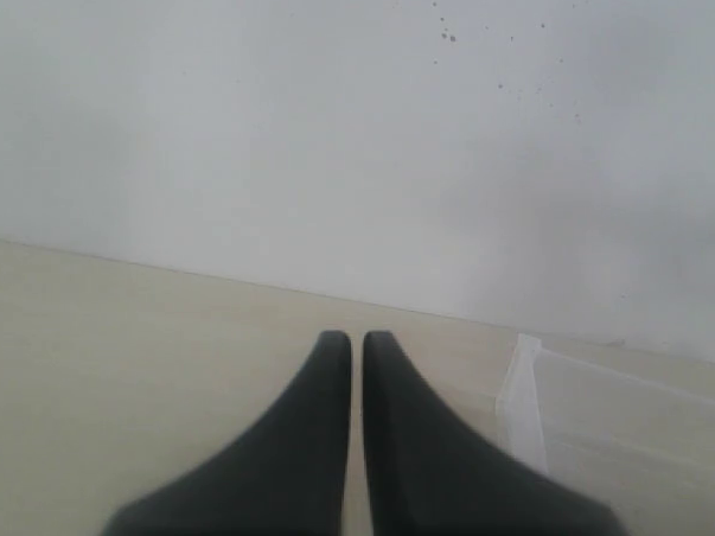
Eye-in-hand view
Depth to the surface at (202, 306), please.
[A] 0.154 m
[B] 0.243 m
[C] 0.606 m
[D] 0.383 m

C

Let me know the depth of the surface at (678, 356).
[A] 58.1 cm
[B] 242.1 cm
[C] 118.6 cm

A

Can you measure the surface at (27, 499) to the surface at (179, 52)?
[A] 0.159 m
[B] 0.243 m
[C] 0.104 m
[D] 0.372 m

D

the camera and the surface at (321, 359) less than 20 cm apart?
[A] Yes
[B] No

A

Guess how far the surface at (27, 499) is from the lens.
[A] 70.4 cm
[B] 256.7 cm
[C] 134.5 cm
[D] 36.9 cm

D

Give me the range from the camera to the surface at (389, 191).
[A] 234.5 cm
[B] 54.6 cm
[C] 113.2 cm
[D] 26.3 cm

B

